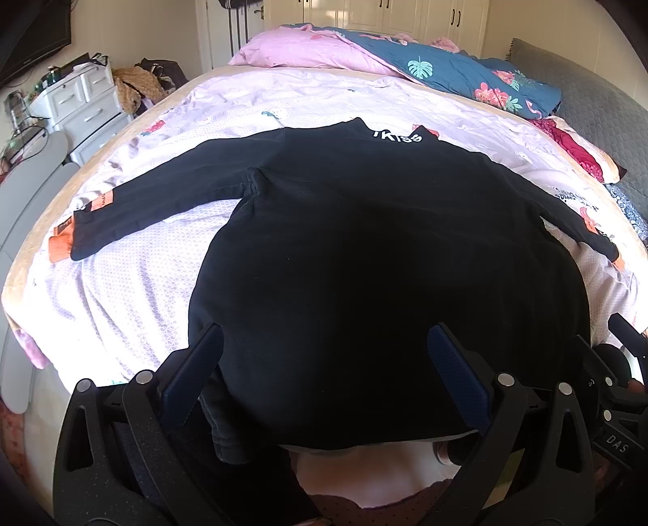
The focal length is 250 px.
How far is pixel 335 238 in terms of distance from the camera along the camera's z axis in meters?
0.214

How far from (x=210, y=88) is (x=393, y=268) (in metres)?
0.733

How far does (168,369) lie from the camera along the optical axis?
69 millimetres

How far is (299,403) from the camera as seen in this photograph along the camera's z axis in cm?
14.0

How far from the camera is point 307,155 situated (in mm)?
314

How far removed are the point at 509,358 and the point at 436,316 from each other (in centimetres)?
7.7

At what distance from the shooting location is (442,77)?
2.586 feet

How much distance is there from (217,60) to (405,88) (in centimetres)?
314.8

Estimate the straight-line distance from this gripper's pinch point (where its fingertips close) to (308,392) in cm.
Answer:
5.4

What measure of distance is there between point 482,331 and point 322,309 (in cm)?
13.1

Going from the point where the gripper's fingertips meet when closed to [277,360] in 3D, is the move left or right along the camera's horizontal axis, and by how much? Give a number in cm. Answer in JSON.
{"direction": "left", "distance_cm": 3.0}

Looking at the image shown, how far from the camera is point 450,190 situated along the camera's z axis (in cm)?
28.6

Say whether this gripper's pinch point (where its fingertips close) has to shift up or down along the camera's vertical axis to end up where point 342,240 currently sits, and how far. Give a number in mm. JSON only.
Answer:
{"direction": "up", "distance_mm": 50}

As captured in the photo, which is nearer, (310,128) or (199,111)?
(310,128)

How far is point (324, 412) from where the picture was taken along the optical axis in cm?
13.8

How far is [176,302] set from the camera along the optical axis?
0.603 feet

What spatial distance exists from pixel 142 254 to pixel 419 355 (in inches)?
10.50

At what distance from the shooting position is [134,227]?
8.92 inches

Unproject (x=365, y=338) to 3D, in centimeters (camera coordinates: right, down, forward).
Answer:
(2.9, 5.5, 16.3)

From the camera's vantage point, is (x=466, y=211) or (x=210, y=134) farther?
(x=210, y=134)

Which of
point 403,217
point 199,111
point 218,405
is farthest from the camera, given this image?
point 199,111

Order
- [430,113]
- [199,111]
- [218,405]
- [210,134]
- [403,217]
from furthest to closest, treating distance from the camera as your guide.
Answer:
1. [430,113]
2. [199,111]
3. [210,134]
4. [403,217]
5. [218,405]

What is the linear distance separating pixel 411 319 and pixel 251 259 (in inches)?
5.11

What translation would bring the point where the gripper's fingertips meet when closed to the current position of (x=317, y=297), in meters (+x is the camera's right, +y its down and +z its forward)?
(-0.004, -0.007, 0.047)

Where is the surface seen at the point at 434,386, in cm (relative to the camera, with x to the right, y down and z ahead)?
(7.6, 8.8, 14.3)

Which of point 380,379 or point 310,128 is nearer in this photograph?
point 380,379

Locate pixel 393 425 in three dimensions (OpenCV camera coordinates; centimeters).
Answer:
(4.6, 11.1, 13.3)
